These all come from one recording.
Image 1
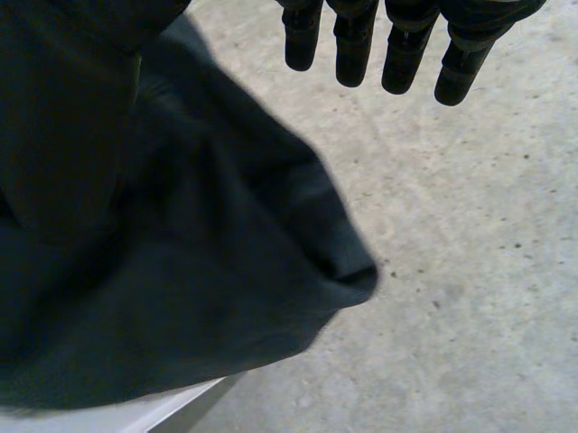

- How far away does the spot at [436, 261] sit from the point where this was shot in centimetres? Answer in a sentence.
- In this image, the depth of the spot at [436, 261] is roughly 53.1 cm.
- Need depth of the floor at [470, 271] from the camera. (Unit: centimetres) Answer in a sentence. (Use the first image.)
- The floor at [470, 271] appears at a camera distance of 51.8 cm.
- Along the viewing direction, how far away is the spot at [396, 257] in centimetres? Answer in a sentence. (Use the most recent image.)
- The z-distance from the camera to the spot at [396, 257] is 54.7 cm.
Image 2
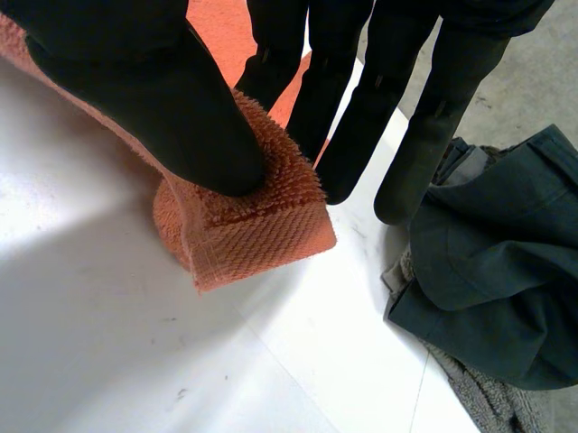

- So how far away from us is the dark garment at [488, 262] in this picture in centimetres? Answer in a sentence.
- The camera is separated from the dark garment at [488, 262] by 22.2 cm.
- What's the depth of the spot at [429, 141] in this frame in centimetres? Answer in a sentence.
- The distance between the lens and the spot at [429, 141] is 12.0 cm.
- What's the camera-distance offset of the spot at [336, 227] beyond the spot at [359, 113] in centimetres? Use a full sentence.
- The depth of the spot at [336, 227] minus the depth of the spot at [359, 113] comes out to 17.3 cm.
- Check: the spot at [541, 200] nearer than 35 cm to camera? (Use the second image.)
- yep
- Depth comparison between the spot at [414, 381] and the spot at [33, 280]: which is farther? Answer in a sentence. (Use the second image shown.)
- For the spot at [414, 381] versus the spot at [33, 280], the deeper object is the spot at [414, 381].
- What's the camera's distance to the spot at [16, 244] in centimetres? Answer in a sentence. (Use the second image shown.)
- Seen from the camera, the spot at [16, 244] lies at a depth of 15.0 cm.
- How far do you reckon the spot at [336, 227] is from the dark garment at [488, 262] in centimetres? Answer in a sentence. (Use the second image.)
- The distance of the spot at [336, 227] from the dark garment at [488, 262] is about 11.9 cm.
